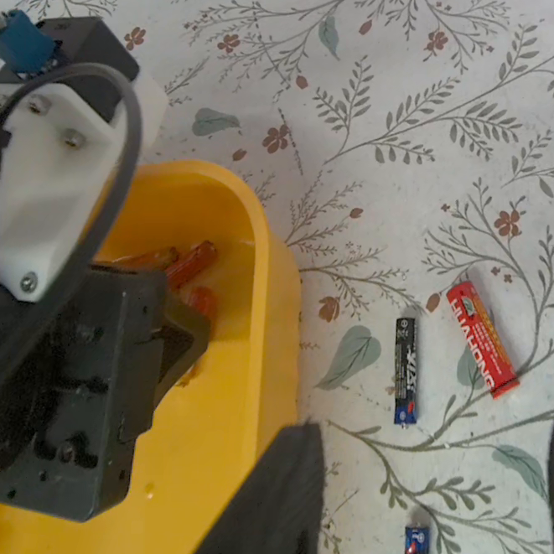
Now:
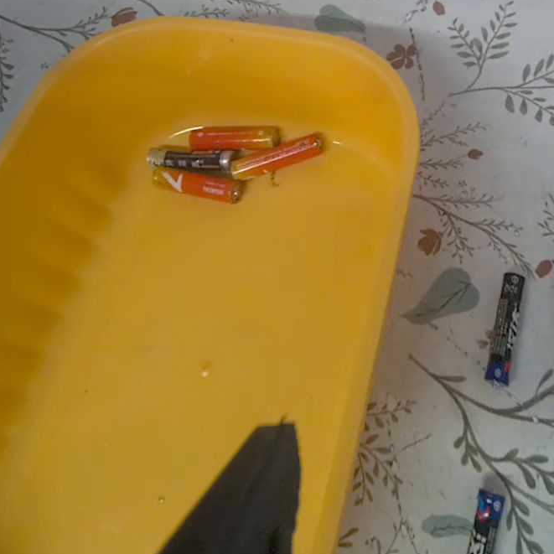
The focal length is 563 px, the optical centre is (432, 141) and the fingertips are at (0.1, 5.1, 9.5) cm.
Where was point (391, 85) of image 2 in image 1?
[233, 186]
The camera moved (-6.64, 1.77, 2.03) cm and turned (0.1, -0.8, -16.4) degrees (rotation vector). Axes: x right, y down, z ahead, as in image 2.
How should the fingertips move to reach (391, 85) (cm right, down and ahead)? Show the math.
In image 1: (233, 186)
Lens distortion: small
Without the rotation = (233, 186) rotated by (-0.1, 0.8, 16.4) degrees = (237, 130)
Shift in x = 237 − 391 = -154 px
Pixels from centre = 237 − 432 = -195 px
Depth = (focal length × move right − pixels from centre × move ahead) ÷ shift = (563 × (-6.64) − (-195) × 2.03) ÷ (-154) = (-3738.32 − (-395.85)) ÷ (-154) = -3342.47 ÷ (-154) = 21.7 cm
Right of the camera ≈ -1.6 cm
Down from the camera ≈ -2.0 cm
From the fingertips = (right, down, depth) − fingertips = (-1.6, -2.0, 21.7) − (0.1, 5.1, 9.5) = (-1.7, -7.1, 12.2) cm
Between the fingers? no
